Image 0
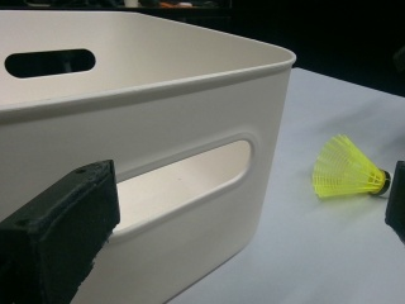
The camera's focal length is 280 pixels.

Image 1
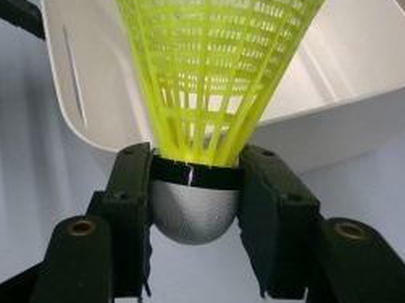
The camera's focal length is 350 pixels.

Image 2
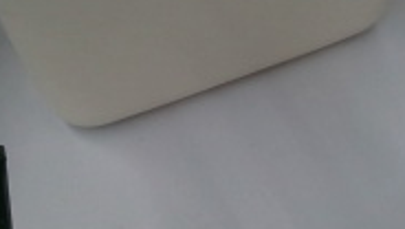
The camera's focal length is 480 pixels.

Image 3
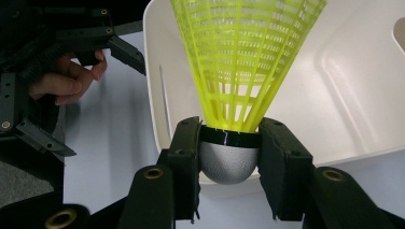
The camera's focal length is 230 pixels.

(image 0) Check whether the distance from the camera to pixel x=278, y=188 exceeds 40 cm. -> no
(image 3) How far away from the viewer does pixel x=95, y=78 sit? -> 25.3 cm
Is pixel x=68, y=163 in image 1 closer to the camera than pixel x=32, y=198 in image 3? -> yes
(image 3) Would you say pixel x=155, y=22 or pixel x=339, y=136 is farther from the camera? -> pixel x=339, y=136
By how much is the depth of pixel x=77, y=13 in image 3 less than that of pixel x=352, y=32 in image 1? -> 12.3 cm
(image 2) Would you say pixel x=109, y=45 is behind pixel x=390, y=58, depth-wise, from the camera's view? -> no
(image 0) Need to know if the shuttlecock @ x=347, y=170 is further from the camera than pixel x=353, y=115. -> no
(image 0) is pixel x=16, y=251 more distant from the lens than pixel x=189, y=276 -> no
